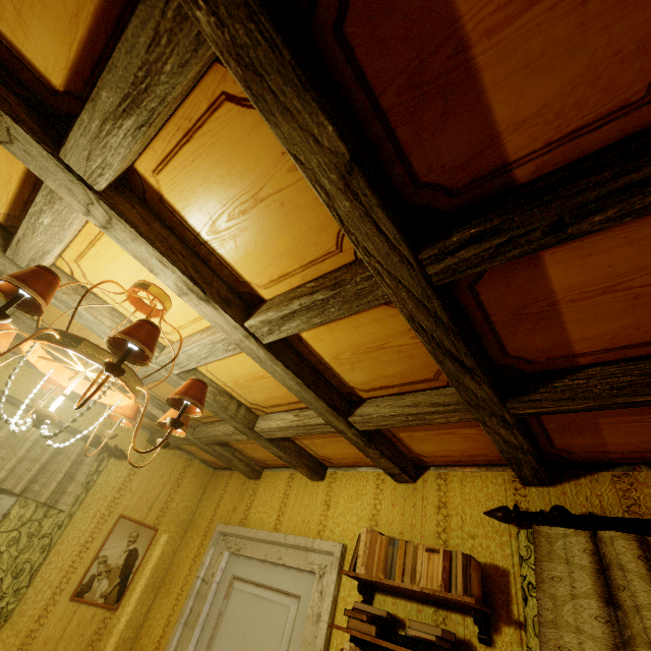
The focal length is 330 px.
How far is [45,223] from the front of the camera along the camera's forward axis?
1313 millimetres

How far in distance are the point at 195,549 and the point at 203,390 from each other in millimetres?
2773

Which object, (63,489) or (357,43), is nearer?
(357,43)

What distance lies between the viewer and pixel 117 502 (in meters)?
3.06

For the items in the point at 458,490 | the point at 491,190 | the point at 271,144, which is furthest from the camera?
the point at 458,490

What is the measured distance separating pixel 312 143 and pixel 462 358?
3.04ft

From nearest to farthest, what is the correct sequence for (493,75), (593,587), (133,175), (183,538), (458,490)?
(493,75) → (133,175) → (593,587) → (458,490) → (183,538)

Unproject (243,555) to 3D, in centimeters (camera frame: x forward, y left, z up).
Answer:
(288, 72, -203)

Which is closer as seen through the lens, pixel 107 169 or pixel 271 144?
pixel 271 144

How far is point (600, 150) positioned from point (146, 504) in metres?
4.12

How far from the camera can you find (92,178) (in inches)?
43.0

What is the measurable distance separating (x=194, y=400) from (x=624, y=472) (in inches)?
85.9

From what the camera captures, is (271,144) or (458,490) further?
(458,490)

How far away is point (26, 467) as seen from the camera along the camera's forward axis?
251 cm

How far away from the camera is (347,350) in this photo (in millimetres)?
1611

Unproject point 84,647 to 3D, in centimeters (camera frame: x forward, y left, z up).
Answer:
(265, 196, -262)

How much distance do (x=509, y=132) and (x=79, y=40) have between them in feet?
3.87

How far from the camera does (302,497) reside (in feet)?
9.32

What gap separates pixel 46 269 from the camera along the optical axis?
1.05 m

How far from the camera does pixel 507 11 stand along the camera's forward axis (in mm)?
666

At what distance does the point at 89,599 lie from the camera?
8.96 feet

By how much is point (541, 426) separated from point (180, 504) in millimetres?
3516

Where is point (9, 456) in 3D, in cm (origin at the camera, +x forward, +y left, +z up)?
(247, 239, -99)
